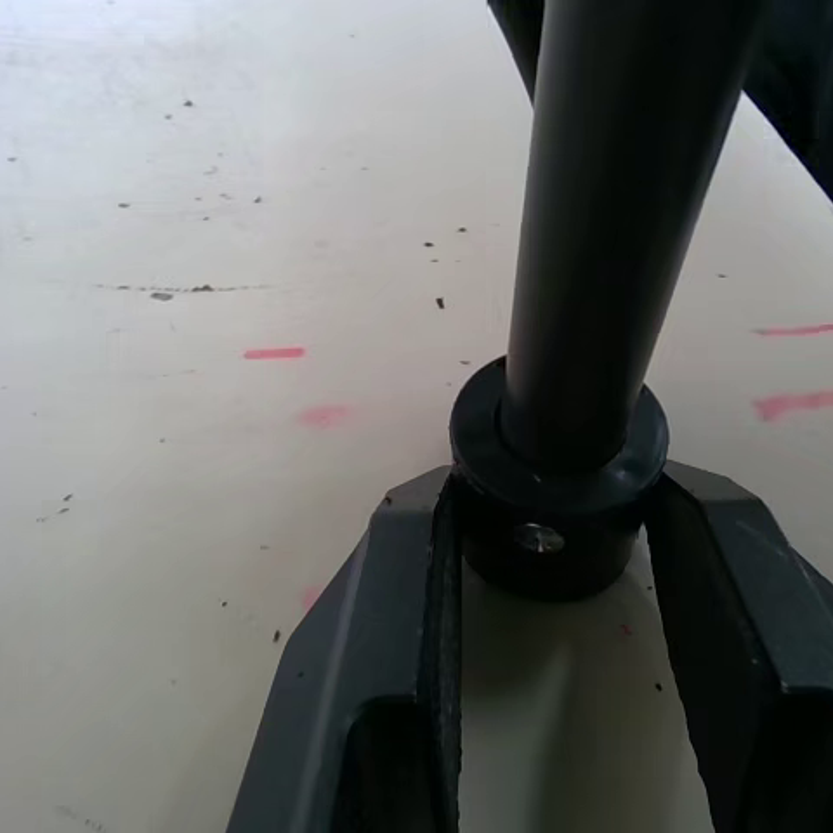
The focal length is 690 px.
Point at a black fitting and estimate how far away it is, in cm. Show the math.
Location: (549, 533)
Opposite edges: (457, 466), (641, 503)
Apparent size = √((641 - 457)² + (503 - 466)²) = 188 px
Real size ≈ 2.3 cm
Distance = focal length × real size / apparent size = 690 × 2.3 / 188 = 8.4 cm
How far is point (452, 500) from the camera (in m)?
0.087
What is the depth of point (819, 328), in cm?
14.8
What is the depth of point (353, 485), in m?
0.112
